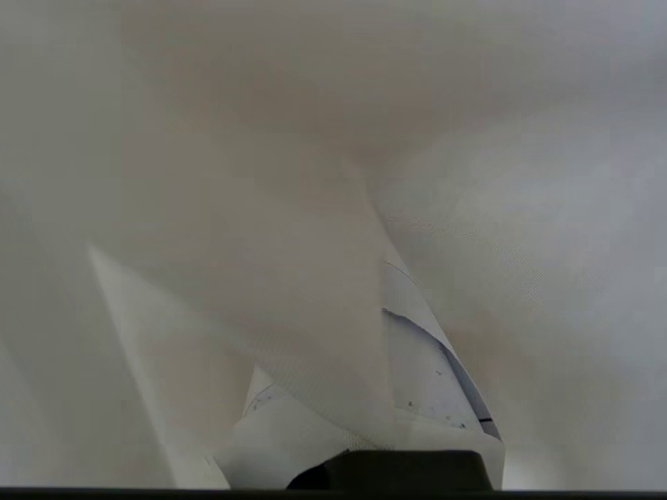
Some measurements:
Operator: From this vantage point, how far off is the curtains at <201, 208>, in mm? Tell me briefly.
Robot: The range from the camera to the curtains at <201, 208> is 154 millimetres.
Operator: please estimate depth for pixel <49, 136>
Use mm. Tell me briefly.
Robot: From where the picture was taken, pixel <49, 136> is about 147 millimetres away.
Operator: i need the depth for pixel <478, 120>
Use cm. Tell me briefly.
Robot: Looking through the camera, pixel <478, 120> is about 15.0 centimetres away.
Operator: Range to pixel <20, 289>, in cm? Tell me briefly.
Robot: Pixel <20, 289> lies at roughly 16.5 centimetres from the camera.
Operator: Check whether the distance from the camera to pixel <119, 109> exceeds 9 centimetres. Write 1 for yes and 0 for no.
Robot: 1
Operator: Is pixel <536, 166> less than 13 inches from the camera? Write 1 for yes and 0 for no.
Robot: 1
